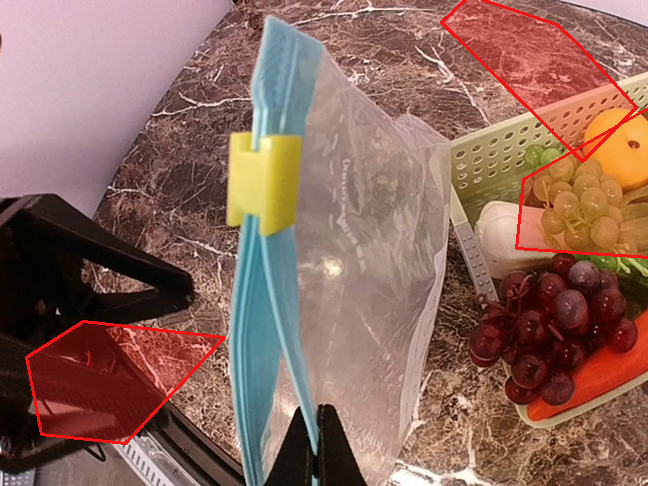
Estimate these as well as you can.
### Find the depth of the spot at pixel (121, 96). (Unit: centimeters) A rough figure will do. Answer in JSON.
{"estimate_cm": 56}

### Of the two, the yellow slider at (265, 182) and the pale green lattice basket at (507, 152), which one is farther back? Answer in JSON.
{"estimate": "pale green lattice basket"}

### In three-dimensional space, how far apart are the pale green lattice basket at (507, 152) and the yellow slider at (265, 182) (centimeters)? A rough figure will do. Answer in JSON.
{"estimate_cm": 27}

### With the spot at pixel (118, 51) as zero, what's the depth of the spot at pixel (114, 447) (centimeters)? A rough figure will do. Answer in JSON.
{"estimate_cm": -15}

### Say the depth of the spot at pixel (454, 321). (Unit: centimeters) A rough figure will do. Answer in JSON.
{"estimate_cm": 28}

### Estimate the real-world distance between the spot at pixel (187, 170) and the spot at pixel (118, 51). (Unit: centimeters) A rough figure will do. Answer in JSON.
{"estimate_cm": 32}

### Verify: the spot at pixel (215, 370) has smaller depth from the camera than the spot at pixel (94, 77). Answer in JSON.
{"estimate": true}

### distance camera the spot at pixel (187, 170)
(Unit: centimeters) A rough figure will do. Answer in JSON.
{"estimate_cm": 48}

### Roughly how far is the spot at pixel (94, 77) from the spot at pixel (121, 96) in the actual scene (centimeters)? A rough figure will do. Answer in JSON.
{"estimate_cm": 7}

